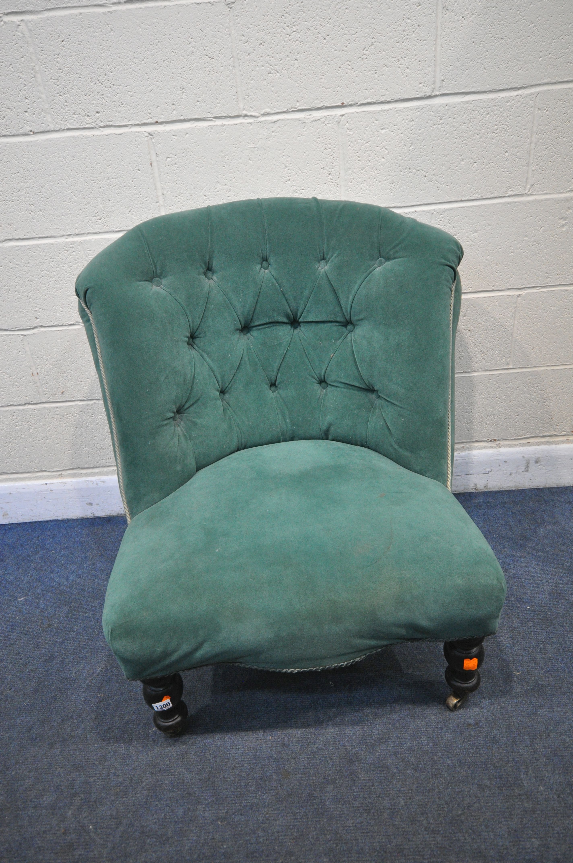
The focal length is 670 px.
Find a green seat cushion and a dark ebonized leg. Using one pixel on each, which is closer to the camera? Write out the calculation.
Green seat cushion: at (297, 564), depth ~ 99.3 cm
Dark ebonized leg: at (463, 669), depth ~ 109.7 cm
Comparison: 99.3 < 109.7
Answer: green seat cushion
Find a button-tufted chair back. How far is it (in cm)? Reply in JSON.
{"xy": [273, 336], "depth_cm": 127.0}
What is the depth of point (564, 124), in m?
1.39
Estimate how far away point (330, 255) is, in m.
1.23
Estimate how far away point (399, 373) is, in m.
1.19
